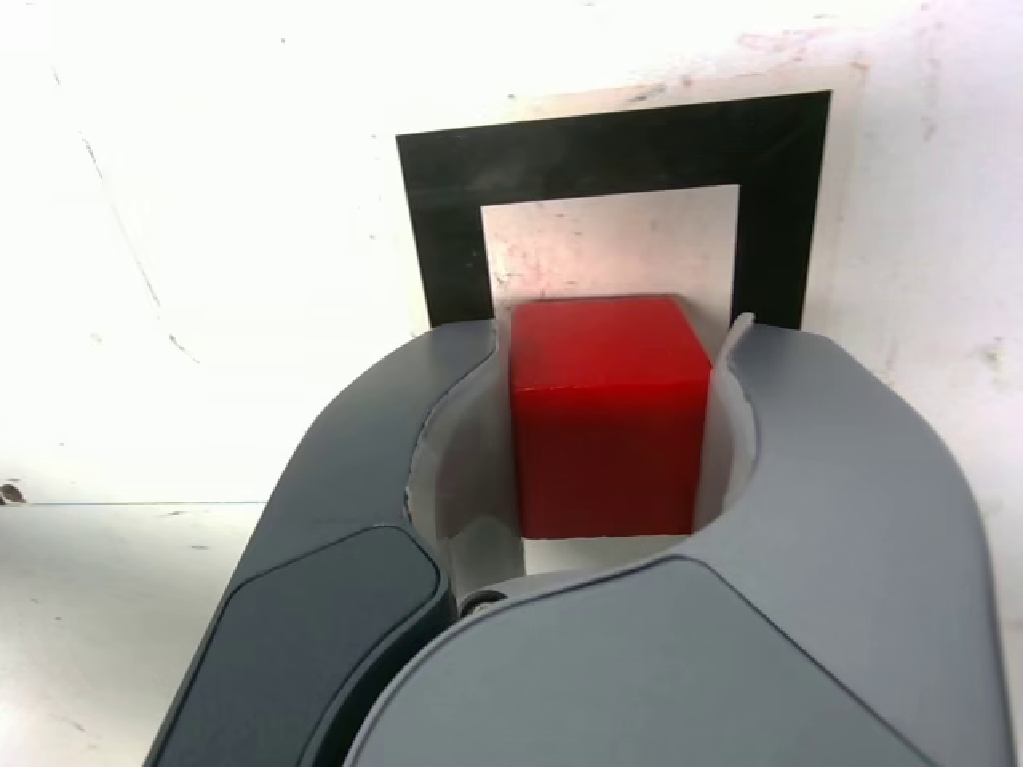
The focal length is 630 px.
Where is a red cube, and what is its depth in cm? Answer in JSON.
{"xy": [609, 371], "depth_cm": 12.2}
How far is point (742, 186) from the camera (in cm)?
14.5
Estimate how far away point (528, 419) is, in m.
0.121
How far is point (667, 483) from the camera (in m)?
0.126
